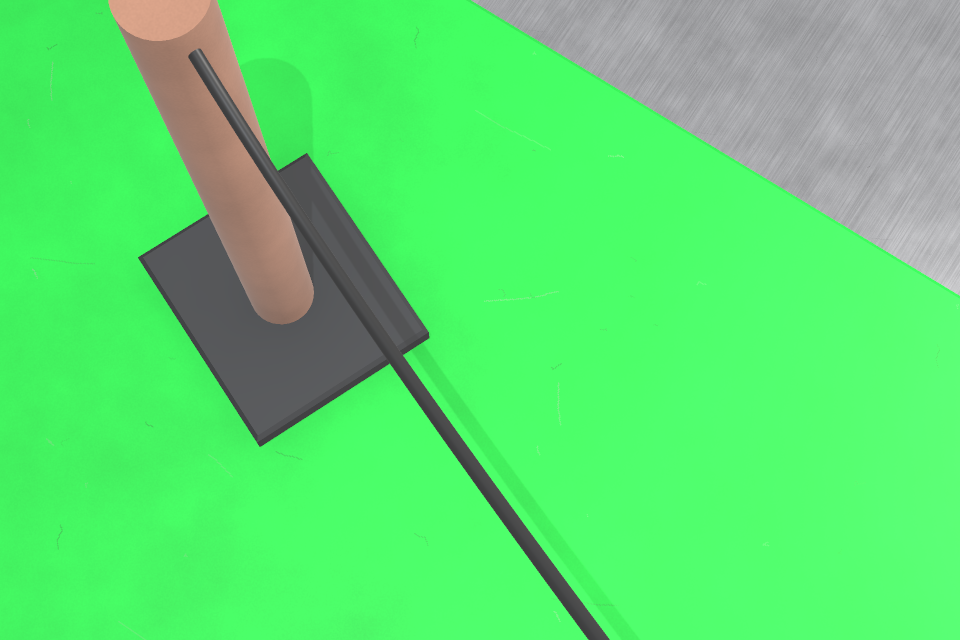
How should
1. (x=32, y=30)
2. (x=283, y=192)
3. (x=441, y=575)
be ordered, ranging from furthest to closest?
(x=32, y=30) > (x=441, y=575) > (x=283, y=192)

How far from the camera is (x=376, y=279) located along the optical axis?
2.549 ft

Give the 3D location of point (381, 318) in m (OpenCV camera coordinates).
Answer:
(-0.043, -0.001, 0.772)

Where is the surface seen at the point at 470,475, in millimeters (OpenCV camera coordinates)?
(-2, 41, 458)

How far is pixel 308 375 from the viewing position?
2.513 feet

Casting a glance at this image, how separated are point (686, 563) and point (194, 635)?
0.214 metres

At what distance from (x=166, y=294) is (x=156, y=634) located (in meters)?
0.148

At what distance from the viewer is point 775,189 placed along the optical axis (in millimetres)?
803

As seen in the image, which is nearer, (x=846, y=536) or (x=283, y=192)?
(x=283, y=192)

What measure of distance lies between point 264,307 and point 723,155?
0.734 feet

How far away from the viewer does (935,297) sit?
0.791m

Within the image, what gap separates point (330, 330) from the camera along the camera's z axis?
2.530 feet

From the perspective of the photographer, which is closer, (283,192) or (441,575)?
(283,192)

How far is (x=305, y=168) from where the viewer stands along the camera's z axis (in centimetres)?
79.0

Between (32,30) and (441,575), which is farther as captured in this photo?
(32,30)

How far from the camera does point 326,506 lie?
2.515 ft

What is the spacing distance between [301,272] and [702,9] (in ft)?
3.461

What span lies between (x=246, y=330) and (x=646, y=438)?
182 millimetres

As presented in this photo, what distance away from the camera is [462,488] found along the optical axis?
2.522 ft

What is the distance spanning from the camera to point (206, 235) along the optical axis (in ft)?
2.565

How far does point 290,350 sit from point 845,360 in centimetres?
24.6

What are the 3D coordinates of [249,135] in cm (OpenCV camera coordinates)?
(-6.4, -5.2, 49.1)

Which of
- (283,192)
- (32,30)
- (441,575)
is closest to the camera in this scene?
(283,192)
